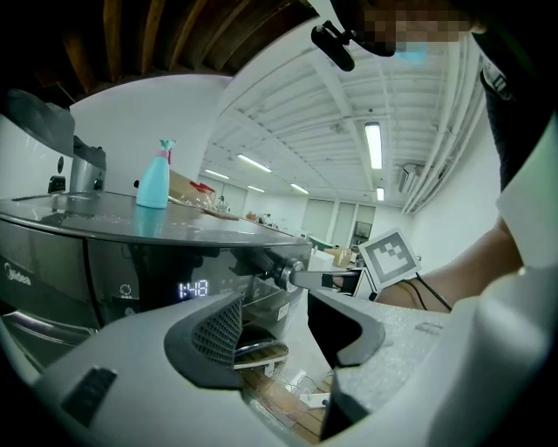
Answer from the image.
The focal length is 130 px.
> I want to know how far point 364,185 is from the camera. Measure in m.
3.774
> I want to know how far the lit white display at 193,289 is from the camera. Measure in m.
0.117
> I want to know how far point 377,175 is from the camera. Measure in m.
2.863
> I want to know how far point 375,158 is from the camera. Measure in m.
1.788
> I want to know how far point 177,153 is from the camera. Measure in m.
1.157
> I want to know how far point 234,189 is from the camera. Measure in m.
5.581
